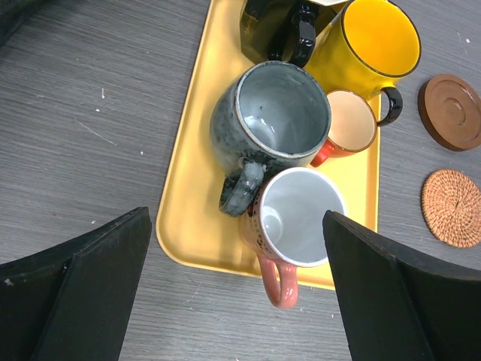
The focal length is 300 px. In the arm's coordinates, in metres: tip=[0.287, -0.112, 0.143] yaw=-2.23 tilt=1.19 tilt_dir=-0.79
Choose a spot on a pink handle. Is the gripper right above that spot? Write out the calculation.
Pink handle: at (282, 296)
Spot straight below the gripper: (193, 237)
Offset right in the picture ≈ 0.053 m
Offset up in the picture ≈ -0.045 m
Picture right, in the arm's axes = (cos(yaw), sin(yaw)) = (cos(-2.23), sin(-2.23)) = (-0.612, -0.790)
Picture up, in the arm's axes = (-sin(yaw), cos(yaw)) = (0.790, -0.612)
Move = offset right × picture right + offset up × picture up = 0.053 × (-0.612, -0.790) + (-0.045) × (0.790, -0.612) = (-0.068, -0.014) m
New position = tip + move = (0.287, -0.112) + (-0.068, -0.014) = (0.219, -0.126) m
Length of the move = √((-0.068)² + (-0.014)²) = 0.069 m
Lined up (within 0.02 m)? 0.069 ≥ 0.02, so no
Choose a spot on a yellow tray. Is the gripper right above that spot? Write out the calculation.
Yellow tray: at (199, 237)
Spot straight below the gripper: (193, 237)
Offset right in the picture ≈ 0.005 m
Offset up in the picture ≈ 0.000 m
Picture right, in the arm's axes = (cos(yaw), sin(yaw)) = (cos(-2.23), sin(-2.23)) = (-0.612, -0.790)
Picture up, in the arm's axes = (-sin(yaw), cos(yaw)) = (0.790, -0.612)
Move = offset right × picture right + offset up × picture up = 0.005 × (-0.612, -0.790) + 0.000 × (0.790, -0.612) = (-0.003, -0.004) m
New position = tip + move = (0.287, -0.112) + (-0.003, -0.004) = (0.284, -0.116) m
Length of the move = √((-0.003)² + (-0.004)²) = 0.005 m
Lined up (within 0.02 m)? 0.005 < 0.02, so yes
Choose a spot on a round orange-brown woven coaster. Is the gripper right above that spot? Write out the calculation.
Round orange-brown woven coaster: at (452, 195)
Spot straight below the gripper: (193, 237)
Offset right in the picture ≈ 0.314 m
Offset up in the picture ≈ 0.061 m
Picture right, in the arm's axes = (cos(yaw), sin(yaw)) = (cos(-2.23), sin(-2.23)) = (-0.612, -0.790)
Picture up, in the arm's axes = (-sin(yaw), cos(yaw)) = (0.790, -0.612)
Move = offset right × picture right + offset up × picture up = 0.314 × (-0.612, -0.790) + 0.061 × (0.790, -0.612) = (-0.144, -0.285) m
New position = tip + move = (0.287, -0.112) + (-0.144, -0.285) = (0.143, -0.397) m
Length of the move = √((-0.144)² + (-0.285)²) = 0.319 m
Lined up (within 0.02 m)? 0.319 ≥ 0.02, so no
